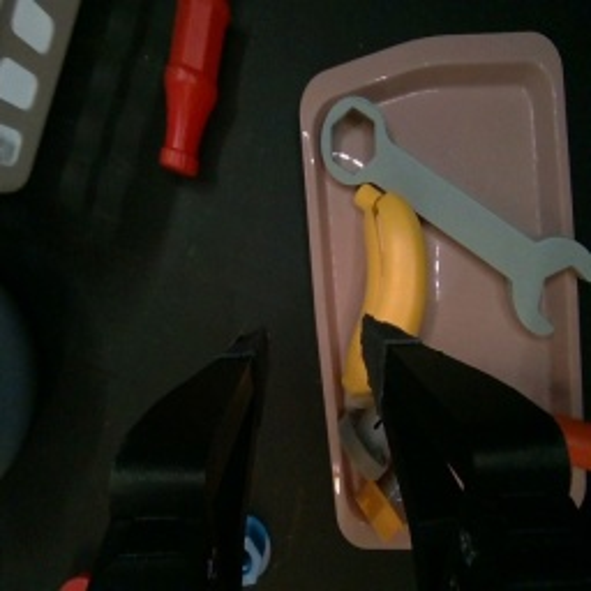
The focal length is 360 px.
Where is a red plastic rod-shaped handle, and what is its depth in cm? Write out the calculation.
Pixel: (199, 84)
Edges: (165, 81), (215, 90)
Size in pixels = √((215 − 165)² + (90 − 81)²) = 51 px
True size ≈ 2.7 cm
Distance = focal length × true size / size in pixels = 360 × 2.7 / 51 = 19.1 cm
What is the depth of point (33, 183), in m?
0.236
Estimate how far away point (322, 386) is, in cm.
22.4
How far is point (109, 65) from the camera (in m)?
0.229
